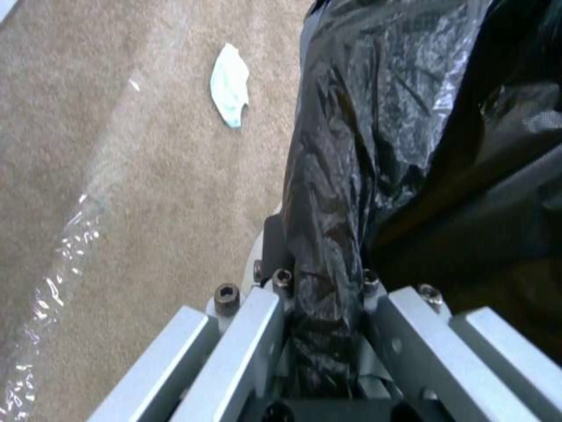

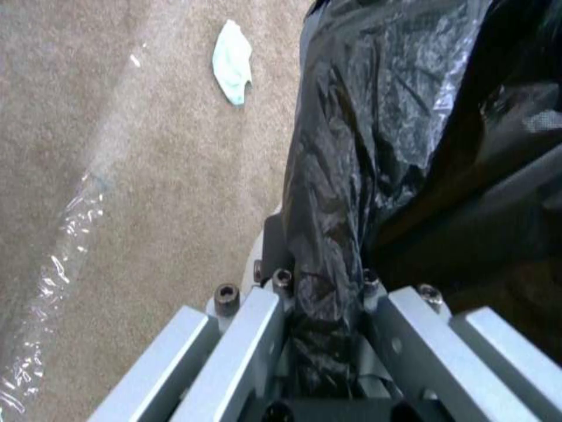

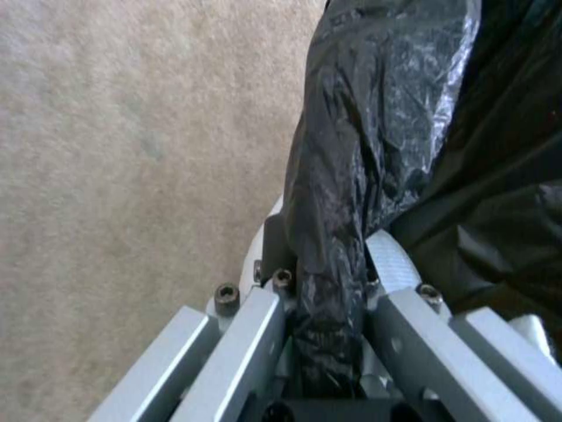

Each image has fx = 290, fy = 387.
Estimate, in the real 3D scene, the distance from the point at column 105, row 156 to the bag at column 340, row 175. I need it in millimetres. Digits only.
337
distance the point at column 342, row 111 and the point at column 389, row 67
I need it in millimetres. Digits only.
19
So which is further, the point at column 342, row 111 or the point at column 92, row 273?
point at column 92, row 273
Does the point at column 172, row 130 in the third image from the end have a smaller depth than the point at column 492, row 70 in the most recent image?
no
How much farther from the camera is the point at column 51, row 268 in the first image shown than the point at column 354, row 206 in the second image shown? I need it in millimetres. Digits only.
235
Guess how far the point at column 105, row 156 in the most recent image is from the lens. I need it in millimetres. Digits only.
338
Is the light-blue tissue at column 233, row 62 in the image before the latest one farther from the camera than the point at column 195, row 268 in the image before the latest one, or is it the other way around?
light-blue tissue at column 233, row 62 in the image before the latest one
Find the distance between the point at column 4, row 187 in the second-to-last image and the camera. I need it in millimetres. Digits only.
317
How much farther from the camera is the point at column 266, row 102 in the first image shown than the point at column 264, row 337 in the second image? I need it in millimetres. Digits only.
515
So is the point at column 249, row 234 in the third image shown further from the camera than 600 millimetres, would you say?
no
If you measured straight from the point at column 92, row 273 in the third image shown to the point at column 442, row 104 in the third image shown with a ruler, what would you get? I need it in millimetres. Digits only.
354
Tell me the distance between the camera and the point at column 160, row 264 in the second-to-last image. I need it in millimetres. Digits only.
379
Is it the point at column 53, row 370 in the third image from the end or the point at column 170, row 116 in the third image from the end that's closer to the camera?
point at column 53, row 370 in the third image from the end
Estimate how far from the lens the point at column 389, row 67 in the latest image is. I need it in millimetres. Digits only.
96
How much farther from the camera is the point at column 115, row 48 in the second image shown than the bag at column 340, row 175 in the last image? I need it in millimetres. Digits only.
334
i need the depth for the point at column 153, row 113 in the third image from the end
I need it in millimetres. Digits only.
452
